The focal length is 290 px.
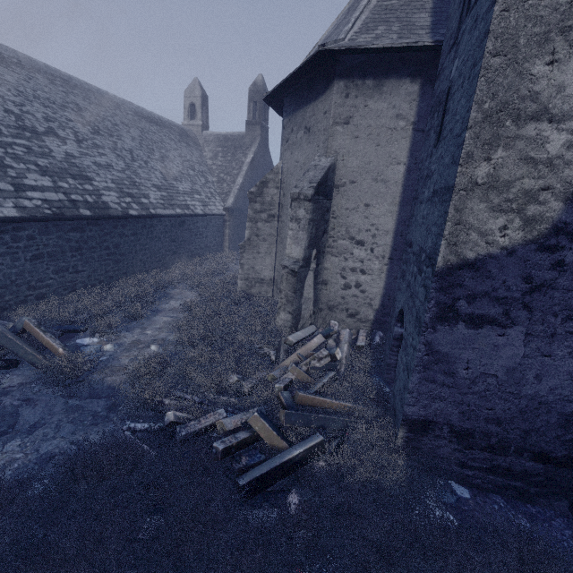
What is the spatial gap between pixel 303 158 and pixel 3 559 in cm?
951

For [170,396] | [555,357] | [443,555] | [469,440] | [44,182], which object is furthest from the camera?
[44,182]

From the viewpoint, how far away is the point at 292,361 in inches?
253

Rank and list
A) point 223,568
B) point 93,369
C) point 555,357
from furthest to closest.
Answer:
point 93,369, point 555,357, point 223,568

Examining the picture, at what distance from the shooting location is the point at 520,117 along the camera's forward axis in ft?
10.3

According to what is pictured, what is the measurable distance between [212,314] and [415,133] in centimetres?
757

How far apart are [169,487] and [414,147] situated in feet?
26.9

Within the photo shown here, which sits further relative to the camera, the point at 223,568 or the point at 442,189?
the point at 442,189

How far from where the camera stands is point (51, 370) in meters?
5.46

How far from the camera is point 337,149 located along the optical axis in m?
7.52

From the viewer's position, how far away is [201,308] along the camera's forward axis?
31.7 feet

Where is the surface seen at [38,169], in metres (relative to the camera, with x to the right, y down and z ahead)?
(-7.87, -3.70, 9.07)

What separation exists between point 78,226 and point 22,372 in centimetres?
535

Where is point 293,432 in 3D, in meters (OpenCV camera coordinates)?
(0.10, 2.29, 4.47)

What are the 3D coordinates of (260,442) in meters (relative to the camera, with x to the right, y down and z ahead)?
(-0.41, 2.40, 4.41)

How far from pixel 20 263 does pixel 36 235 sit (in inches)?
35.0

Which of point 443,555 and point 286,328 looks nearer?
point 443,555

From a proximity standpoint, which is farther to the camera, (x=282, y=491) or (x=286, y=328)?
(x=286, y=328)

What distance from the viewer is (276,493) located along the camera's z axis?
3742 millimetres

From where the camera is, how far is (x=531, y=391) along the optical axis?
3.72 metres

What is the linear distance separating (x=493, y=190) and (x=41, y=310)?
1048 cm

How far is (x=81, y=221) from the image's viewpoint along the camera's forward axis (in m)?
9.51

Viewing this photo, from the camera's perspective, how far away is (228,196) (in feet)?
64.4
